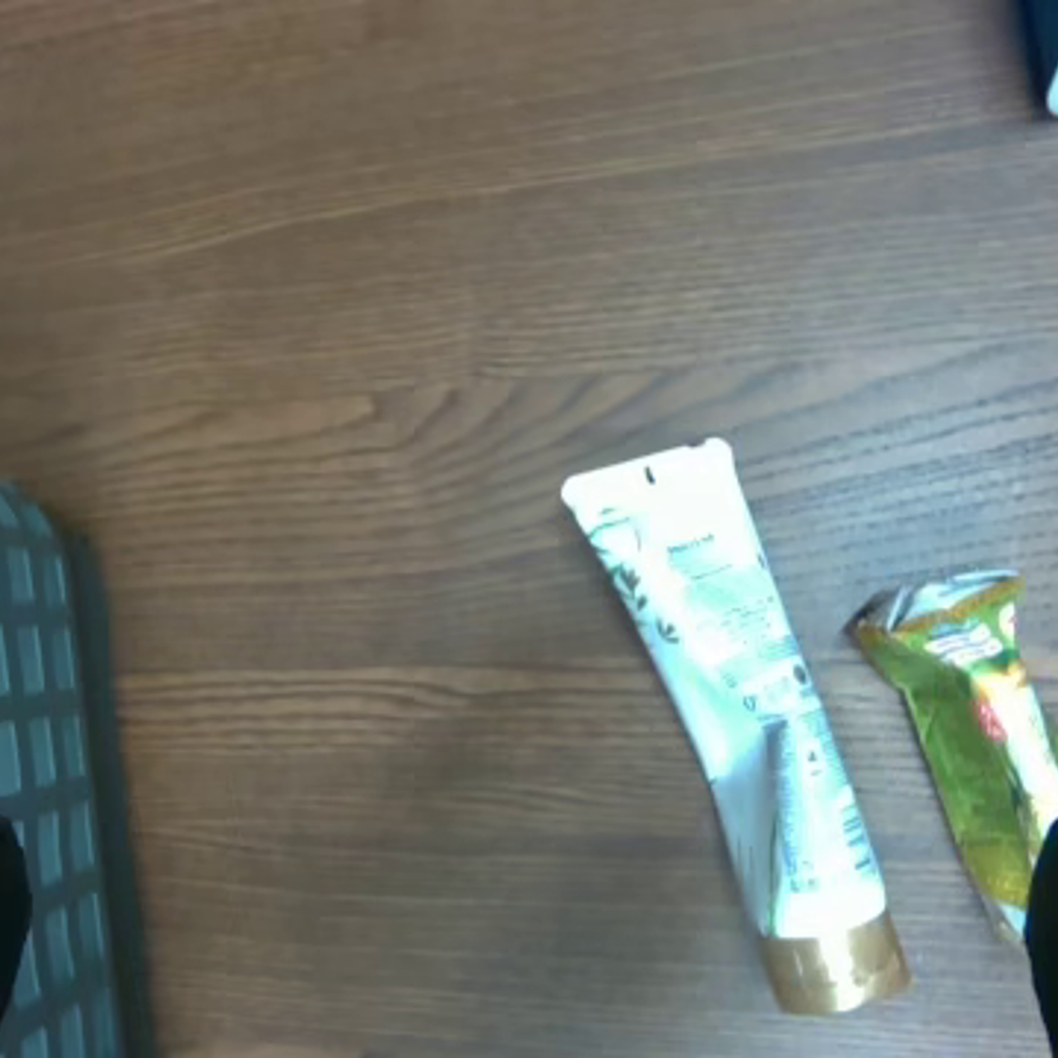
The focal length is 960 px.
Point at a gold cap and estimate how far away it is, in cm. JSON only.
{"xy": [839, 971], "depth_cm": 32.5}
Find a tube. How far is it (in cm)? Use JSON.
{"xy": [662, 509], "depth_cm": 37.4}
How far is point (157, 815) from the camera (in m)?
0.437
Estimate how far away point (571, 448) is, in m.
0.413
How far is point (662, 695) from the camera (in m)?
0.394
